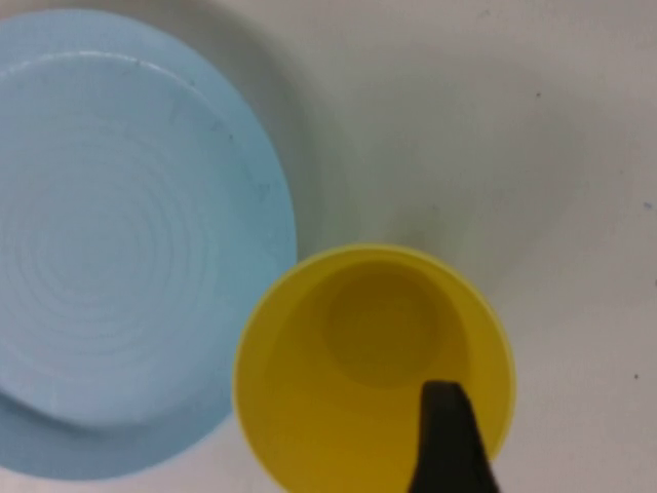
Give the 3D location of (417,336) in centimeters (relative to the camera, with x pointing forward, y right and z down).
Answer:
(25.5, 4.0, 3.4)

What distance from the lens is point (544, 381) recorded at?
9.79 inches

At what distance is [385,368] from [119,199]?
0.134m

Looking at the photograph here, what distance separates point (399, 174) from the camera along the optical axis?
253 millimetres

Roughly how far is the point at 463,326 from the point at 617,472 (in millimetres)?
84

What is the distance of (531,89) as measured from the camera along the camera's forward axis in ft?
0.802

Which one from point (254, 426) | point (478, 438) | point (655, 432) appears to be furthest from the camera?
point (655, 432)

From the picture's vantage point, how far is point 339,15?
0.254 metres

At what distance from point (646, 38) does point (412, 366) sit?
0.511ft

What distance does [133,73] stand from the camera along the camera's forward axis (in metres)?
0.264

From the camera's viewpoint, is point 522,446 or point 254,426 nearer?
point 254,426

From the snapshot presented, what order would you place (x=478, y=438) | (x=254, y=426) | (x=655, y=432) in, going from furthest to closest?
(x=655, y=432)
(x=254, y=426)
(x=478, y=438)

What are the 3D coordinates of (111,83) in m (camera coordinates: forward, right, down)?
(0.265, -0.089, -0.072)

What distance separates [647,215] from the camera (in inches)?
9.45

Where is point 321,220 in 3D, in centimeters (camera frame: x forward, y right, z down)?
(25.9, 0.1, -1.4)

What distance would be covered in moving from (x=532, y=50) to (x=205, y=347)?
18.0 cm

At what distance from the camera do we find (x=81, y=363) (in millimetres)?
277

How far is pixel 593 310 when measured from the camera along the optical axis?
24.5 centimetres

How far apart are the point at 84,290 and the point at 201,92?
100 mm

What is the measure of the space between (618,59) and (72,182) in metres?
0.228

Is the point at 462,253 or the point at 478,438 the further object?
the point at 462,253

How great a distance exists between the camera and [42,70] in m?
0.269
